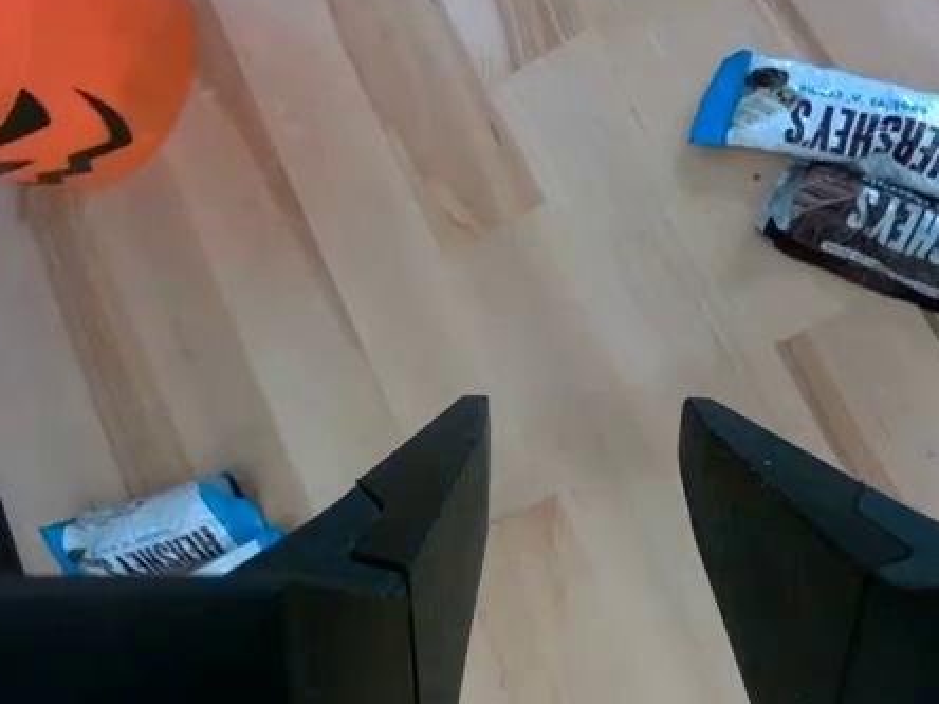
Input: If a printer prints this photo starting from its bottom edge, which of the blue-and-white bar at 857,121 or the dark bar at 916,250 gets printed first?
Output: The dark bar.
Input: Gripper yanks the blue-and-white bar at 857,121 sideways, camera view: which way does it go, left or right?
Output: Left.
